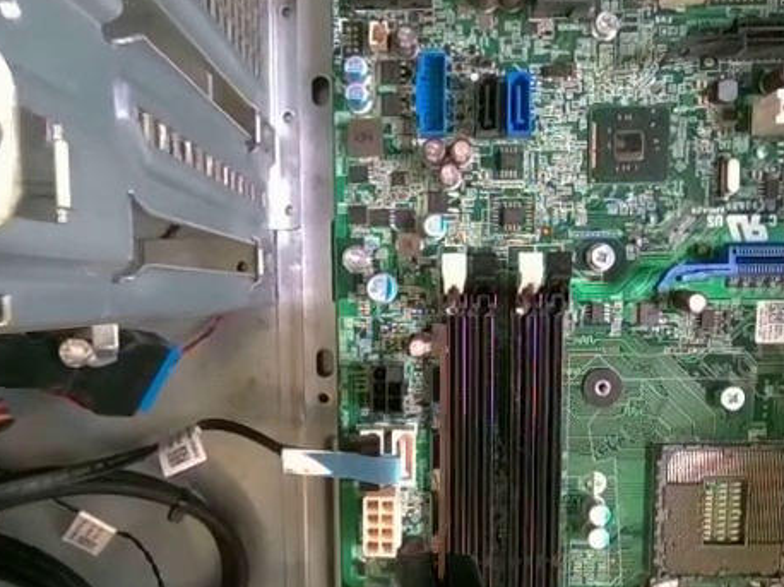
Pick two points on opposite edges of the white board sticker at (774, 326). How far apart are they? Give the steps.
Physical size: about 1.3 cm
Endpoints: (774, 300), (774, 344)
Size in pixels = 344 - 300 = 44 px
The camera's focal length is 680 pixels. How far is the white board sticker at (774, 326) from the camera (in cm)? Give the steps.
Distance = focal length * physical size / size in pixels = 680 * 1.3 / 44 = 20.1 cm
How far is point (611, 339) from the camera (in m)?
0.20
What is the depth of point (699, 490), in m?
0.20
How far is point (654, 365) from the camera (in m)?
0.20
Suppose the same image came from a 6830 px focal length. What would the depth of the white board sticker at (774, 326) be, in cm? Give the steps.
Distance = focal length * physical size / size in pixels = 6830 * 1.3 / 44 = 201.8 cm
